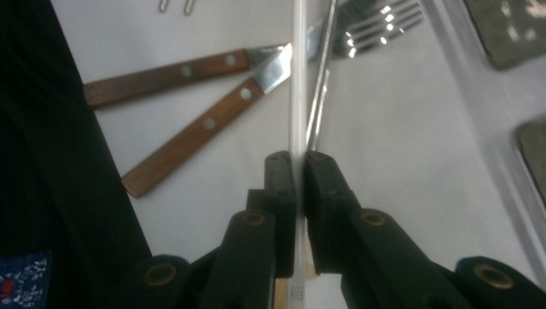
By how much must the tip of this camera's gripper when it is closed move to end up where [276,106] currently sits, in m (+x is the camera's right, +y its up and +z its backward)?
(-0.007, 0.037, -0.063)

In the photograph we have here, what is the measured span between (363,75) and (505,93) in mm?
95

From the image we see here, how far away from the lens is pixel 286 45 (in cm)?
17.2

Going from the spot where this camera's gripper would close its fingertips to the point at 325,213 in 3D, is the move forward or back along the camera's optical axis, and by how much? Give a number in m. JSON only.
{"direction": "back", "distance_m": 0.040}

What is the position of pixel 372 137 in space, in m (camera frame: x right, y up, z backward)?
(0.063, 0.011, -0.177)

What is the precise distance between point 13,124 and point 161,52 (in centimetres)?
13.9

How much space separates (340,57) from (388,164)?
7.4 cm

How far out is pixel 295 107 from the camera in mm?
86

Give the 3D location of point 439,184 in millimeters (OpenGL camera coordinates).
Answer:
(107, -19, -178)

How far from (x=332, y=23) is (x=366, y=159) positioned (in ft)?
0.280

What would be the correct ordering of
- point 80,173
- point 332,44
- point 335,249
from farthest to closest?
point 80,173
point 332,44
point 335,249

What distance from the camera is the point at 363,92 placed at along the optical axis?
178 mm

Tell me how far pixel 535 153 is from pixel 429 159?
0.060 m

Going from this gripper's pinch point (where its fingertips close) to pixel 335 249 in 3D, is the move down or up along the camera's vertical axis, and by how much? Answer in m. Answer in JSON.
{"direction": "down", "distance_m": 0.019}

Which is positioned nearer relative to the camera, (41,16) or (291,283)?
(291,283)

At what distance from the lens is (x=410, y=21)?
0.180m

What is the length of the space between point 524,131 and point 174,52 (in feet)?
0.743

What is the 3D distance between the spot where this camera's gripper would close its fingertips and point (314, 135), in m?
0.067

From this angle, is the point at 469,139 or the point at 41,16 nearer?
the point at 469,139

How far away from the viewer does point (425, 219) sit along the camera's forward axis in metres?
0.177

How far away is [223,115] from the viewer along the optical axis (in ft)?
0.535

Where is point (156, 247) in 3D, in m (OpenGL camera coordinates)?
(-0.070, -0.057, -0.169)

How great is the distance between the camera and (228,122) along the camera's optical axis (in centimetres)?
16.5

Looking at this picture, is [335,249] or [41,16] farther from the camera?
[41,16]

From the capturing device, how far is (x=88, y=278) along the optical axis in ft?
0.722

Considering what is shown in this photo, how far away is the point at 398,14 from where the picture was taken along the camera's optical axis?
18.1 centimetres

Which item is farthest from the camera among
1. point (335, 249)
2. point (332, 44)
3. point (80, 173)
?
point (80, 173)
